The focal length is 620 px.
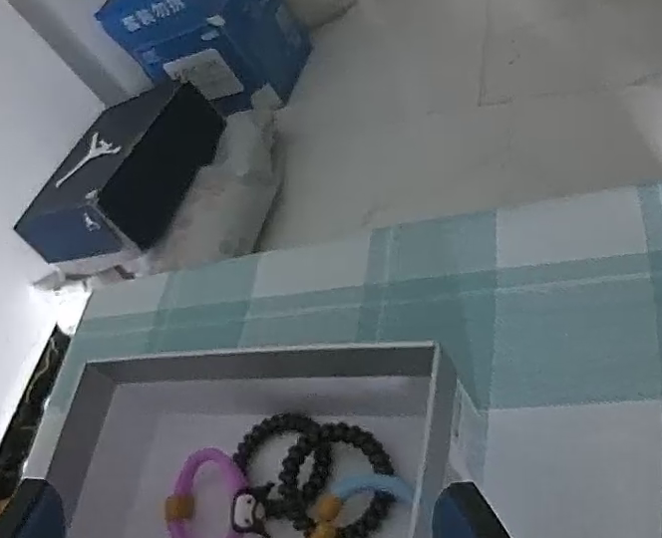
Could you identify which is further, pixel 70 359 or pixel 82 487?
pixel 70 359

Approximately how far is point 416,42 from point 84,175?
0.735 metres

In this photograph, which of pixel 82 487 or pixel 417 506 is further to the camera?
pixel 82 487

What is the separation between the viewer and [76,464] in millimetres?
269

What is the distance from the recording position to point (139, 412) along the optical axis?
0.311 metres

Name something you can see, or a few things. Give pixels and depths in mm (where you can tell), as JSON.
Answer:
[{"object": "purple ring bracelet", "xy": [199, 508]}, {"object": "grey open box", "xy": [435, 472]}, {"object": "teal checked tablecloth", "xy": [634, 392], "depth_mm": 224}]

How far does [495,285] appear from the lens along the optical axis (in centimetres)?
28.4

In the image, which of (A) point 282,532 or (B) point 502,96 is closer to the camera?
(A) point 282,532

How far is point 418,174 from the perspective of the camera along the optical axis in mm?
1002

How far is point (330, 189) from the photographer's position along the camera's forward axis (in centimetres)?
107.5

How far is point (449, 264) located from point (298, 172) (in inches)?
34.11

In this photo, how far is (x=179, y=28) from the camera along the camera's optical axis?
1.180 metres

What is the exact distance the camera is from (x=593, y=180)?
2.746ft

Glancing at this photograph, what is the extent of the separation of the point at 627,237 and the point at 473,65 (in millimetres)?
948

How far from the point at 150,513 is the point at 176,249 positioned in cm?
70.9

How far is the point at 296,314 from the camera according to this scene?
328 mm

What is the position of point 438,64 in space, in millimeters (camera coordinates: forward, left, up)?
(1172, -220, 409)

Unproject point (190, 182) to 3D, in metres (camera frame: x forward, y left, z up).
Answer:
(1.036, 0.238, 0.151)
